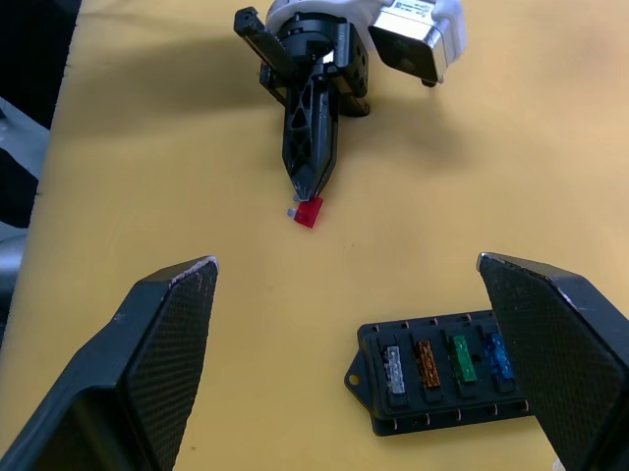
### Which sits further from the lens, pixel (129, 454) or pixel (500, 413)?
pixel (500, 413)

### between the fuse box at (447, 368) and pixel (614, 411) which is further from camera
fuse box at (447, 368)

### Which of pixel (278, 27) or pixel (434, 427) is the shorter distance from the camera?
pixel (434, 427)

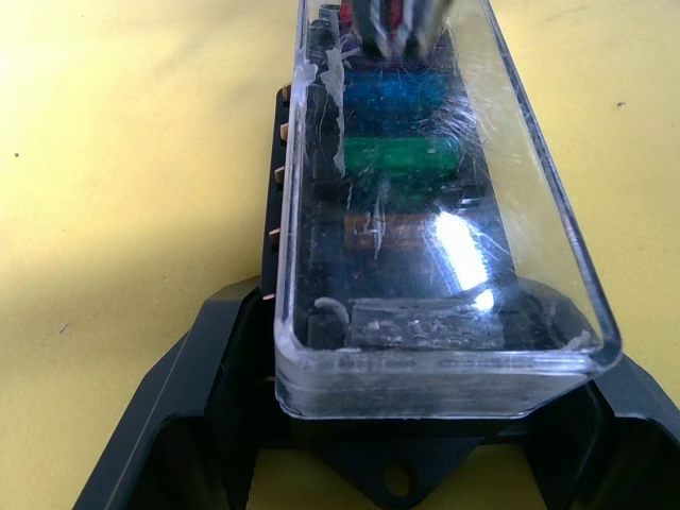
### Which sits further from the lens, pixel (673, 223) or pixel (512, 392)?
pixel (673, 223)

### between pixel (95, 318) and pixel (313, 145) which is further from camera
pixel (95, 318)

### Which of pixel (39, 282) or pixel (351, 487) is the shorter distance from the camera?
pixel (351, 487)

